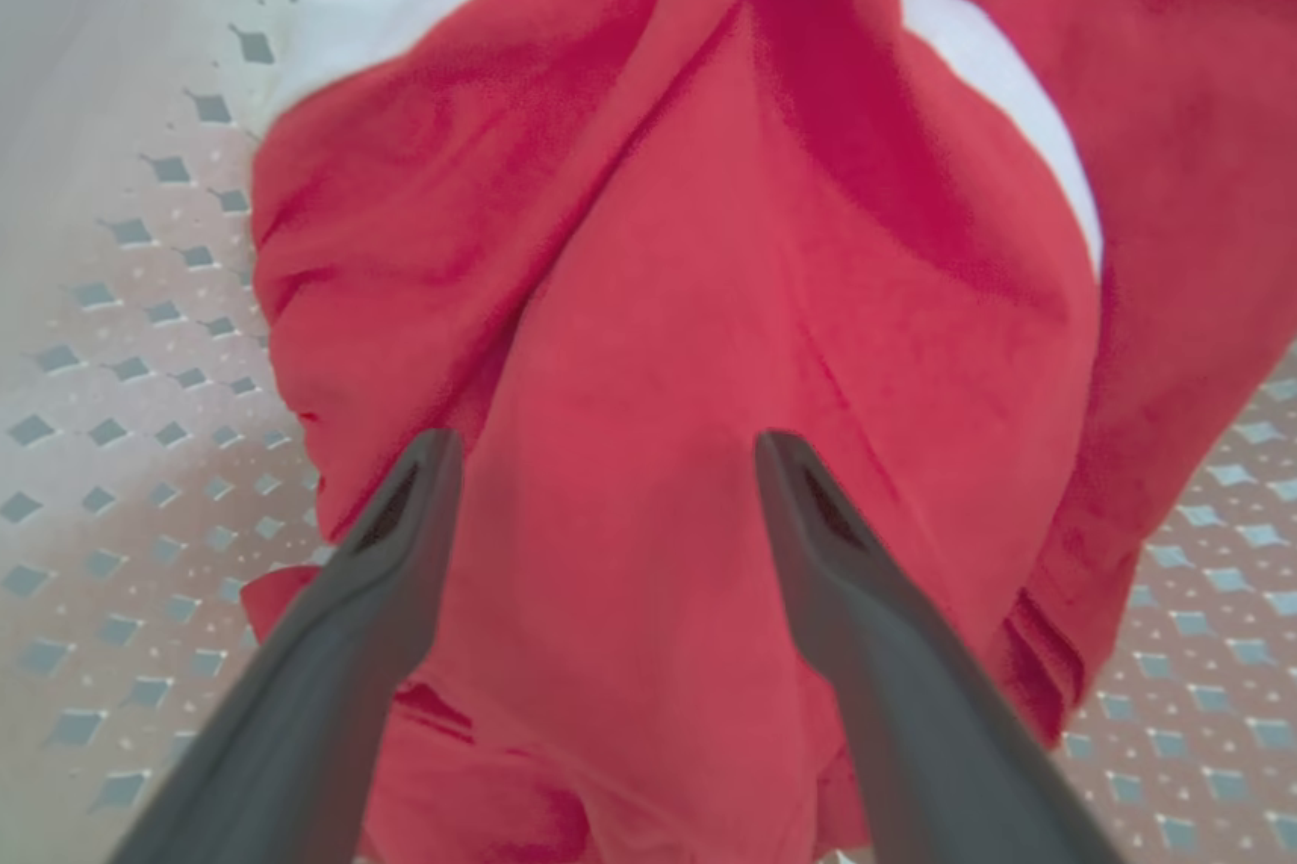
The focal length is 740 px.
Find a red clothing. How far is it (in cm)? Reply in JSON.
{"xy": [718, 276], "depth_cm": 12.0}
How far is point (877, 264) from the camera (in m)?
0.129
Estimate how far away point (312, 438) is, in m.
0.166
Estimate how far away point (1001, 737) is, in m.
0.060
